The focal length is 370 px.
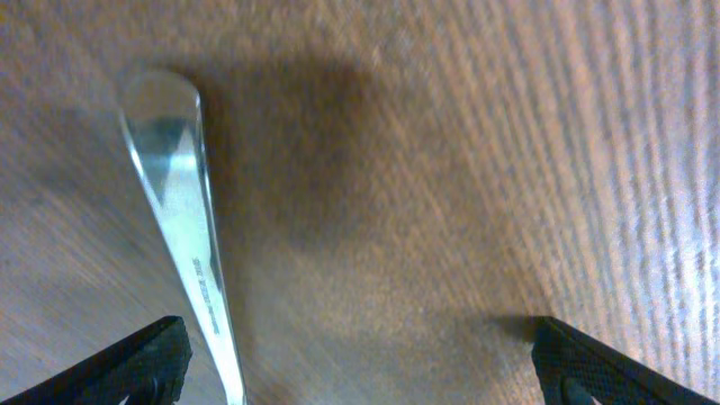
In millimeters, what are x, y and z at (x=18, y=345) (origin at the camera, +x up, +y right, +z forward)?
(-63, -147, 157)

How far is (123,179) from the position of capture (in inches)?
3.68

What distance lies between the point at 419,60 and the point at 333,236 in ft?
0.151

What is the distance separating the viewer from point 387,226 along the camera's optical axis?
8.6 centimetres

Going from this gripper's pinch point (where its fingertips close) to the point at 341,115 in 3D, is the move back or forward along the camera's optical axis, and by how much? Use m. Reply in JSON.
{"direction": "back", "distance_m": 0.022}

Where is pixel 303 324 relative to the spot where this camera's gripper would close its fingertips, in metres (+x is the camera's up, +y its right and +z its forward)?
(-0.003, -0.016, 0.018)

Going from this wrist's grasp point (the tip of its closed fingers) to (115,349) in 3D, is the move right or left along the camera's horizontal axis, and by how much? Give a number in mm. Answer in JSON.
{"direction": "left", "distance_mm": 48}

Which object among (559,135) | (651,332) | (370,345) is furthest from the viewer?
(370,345)

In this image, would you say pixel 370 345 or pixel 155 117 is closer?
pixel 155 117

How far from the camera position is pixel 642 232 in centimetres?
7.5

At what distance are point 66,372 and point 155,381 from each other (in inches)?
0.83

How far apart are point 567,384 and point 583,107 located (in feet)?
0.196

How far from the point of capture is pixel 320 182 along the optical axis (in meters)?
0.083

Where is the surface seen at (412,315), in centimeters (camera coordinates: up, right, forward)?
(-3.2, 1.5, 10.1)

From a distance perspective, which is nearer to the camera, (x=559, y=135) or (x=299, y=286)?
(x=559, y=135)

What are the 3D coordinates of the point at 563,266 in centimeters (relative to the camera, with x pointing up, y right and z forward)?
(-1.5, 4.8, 8.4)

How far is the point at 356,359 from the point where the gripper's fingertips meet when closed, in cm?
2.8

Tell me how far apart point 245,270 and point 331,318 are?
29mm

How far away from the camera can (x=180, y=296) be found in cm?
11.7

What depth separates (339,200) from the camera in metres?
0.085

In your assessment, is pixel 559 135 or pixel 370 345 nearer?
pixel 559 135

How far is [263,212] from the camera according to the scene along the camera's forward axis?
0.297 feet

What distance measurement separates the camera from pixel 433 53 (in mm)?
64

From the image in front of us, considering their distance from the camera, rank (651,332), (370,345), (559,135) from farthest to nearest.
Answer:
(370,345) > (651,332) > (559,135)

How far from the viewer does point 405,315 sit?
102 millimetres

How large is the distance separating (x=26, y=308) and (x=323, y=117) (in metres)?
0.148
